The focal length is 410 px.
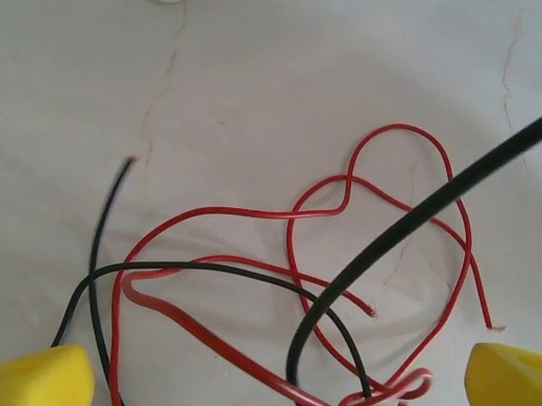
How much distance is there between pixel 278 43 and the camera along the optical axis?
0.900 feet

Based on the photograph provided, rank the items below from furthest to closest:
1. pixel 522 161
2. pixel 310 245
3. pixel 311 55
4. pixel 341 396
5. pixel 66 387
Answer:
pixel 522 161 > pixel 311 55 > pixel 310 245 > pixel 341 396 > pixel 66 387

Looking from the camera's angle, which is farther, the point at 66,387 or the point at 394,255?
the point at 394,255

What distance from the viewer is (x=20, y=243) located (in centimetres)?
18.2

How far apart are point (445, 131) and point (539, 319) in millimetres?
137

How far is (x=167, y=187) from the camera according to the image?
21.2 cm

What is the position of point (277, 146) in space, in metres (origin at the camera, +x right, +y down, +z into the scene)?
(0.004, -0.033, 0.243)

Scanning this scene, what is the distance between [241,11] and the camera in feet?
0.90

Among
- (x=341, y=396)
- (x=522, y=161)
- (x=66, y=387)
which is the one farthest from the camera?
(x=522, y=161)

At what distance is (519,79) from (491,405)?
337 millimetres

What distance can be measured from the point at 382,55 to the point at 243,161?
5.74 inches

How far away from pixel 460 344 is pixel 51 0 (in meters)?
0.30

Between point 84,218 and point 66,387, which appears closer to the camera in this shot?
point 66,387

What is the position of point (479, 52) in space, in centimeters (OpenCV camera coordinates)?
(17.3, -12.4, 33.9)

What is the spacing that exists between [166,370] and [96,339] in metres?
0.03

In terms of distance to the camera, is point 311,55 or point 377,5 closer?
point 311,55

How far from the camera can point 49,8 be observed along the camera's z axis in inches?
9.13

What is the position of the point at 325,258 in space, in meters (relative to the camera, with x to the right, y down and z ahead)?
(0.030, 0.031, 0.224)

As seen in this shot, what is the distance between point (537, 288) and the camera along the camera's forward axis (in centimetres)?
26.1

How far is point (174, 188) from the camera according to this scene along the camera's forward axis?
0.21 m

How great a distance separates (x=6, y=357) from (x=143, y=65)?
16.3 cm

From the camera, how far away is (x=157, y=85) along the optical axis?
0.768ft

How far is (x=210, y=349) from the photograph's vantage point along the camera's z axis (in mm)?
188
